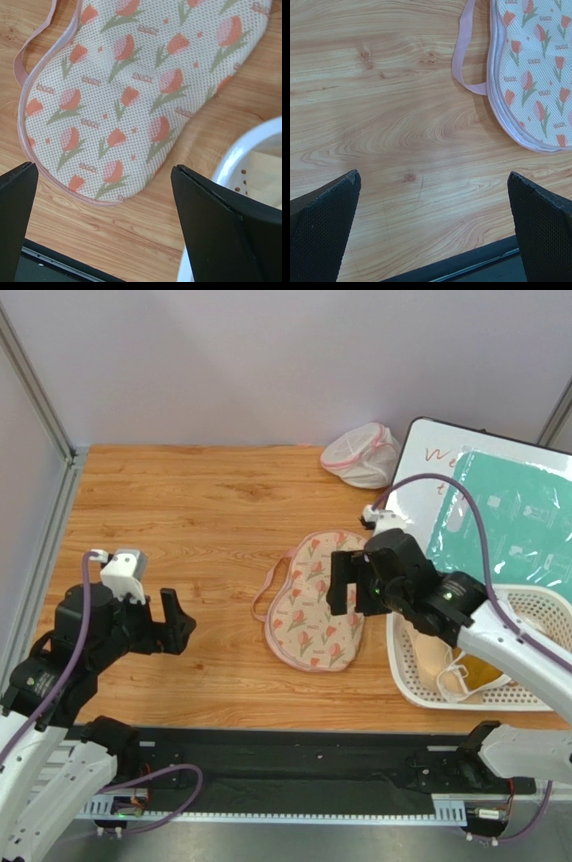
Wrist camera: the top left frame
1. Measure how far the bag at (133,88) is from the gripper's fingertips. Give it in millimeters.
150 millimeters.
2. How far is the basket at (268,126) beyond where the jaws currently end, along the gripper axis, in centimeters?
Approximately 5.2 centimeters.
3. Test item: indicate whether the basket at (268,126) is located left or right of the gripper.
I'm going with right.
